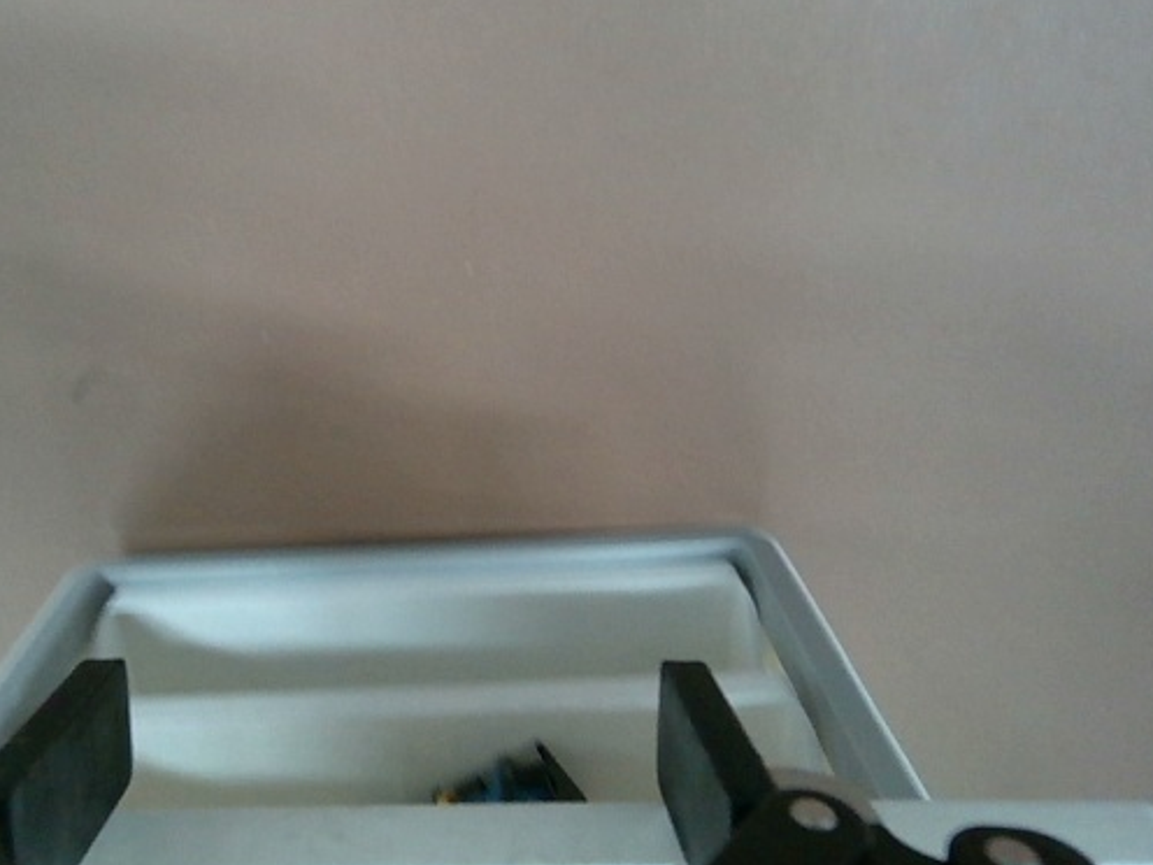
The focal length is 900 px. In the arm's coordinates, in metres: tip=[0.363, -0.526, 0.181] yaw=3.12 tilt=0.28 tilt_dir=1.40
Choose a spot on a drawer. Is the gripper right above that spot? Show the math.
Drawer: pixel (817, 642)
Going straight down, the gripper lands at: (443, 359)
Error right in the image ≈ 0.126 m
Error up in the image ≈ -0.074 m
Image right, in the arm's axes = (cos(yaw), sin(yaw)) = (cos(3.12), sin(3.12)) = (-1.000, 0.022)
Image up, in the arm's axes = (-sin(yaw), cos(yaw)) = (-0.022, -1.000)
Move = error right × image right + error up × image up = 0.126 × (-1.000, 0.022) + (-0.074) × (-0.022, -1.000) = (-0.124, 0.077) m
Goal = tip + move = (0.363, -0.526) + (-0.124, 0.077) = (0.239, -0.449) m
Length of the move = √((-0.124)² + 0.077²) = 0.146 m
Lined up (within 0.02 m)? 0.146 ≥ 0.02, so no
